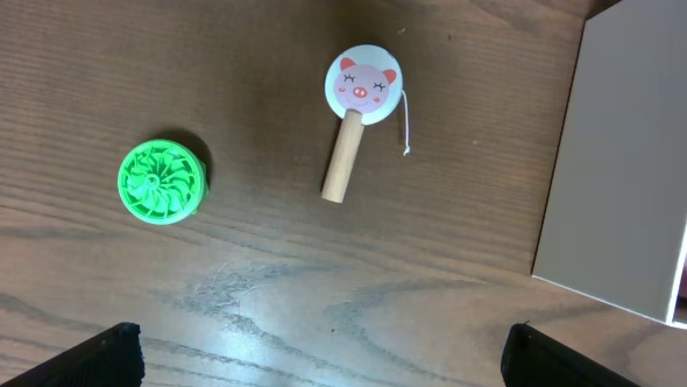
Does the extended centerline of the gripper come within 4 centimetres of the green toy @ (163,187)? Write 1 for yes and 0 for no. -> 0
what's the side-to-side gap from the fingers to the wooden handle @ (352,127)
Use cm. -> The off-center distance of the wooden handle @ (352,127) from the gripper centerline is 2.2 centimetres right.
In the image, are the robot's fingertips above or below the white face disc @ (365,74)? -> In the image, the robot's fingertips are below the white face disc @ (365,74).
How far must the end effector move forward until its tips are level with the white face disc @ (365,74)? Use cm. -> In the pointing direction, the distance still to close between the jaws and the white face disc @ (365,74) is 18.2 centimetres.
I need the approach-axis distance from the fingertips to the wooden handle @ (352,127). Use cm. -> The remaining forward travel before the fingers are even with the wooden handle @ (352,127) is 16.8 centimetres.
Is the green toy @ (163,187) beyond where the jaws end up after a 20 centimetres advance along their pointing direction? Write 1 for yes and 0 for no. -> 0
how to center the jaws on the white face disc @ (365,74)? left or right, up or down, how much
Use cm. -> The planar move that aligns the end effector with the white face disc @ (365,74) is 3.0 centimetres right and 4.5 centimetres up.
